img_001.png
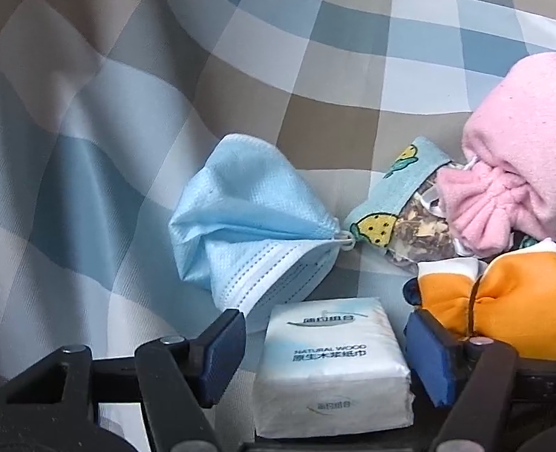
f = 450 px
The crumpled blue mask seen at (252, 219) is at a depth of 15.7 cm.
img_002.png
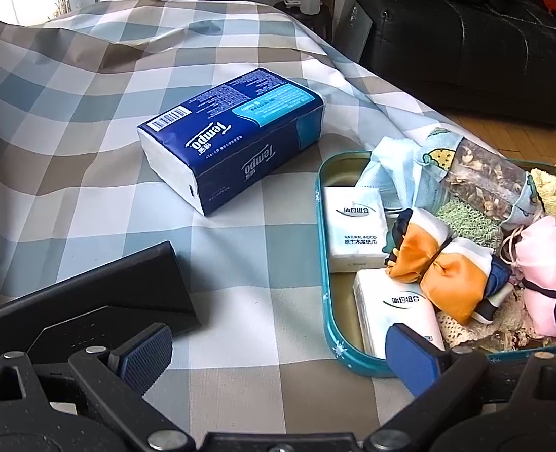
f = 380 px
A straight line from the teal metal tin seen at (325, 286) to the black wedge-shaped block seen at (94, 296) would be 16.2 cm long.
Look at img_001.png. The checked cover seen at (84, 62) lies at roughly 22.6 cm from the camera.
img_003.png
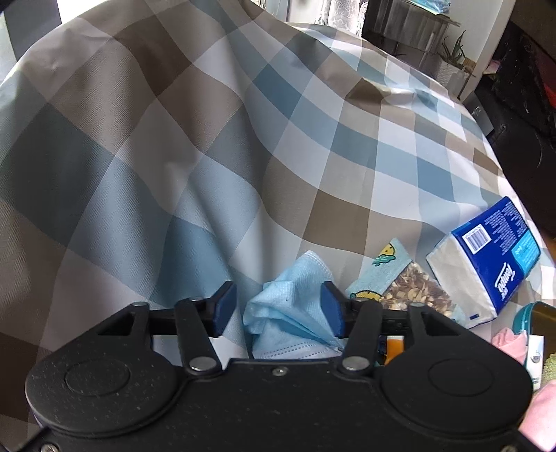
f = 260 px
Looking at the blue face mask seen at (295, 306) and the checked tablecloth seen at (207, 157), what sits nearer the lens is the blue face mask.
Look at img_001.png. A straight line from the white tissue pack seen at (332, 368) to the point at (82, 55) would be 21.3 cm long.
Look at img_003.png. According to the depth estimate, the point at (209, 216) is 18.8 cm from the camera.
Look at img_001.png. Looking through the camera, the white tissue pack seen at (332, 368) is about 12.1 cm away.
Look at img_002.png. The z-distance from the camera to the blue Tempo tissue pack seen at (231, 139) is 31.6 cm.
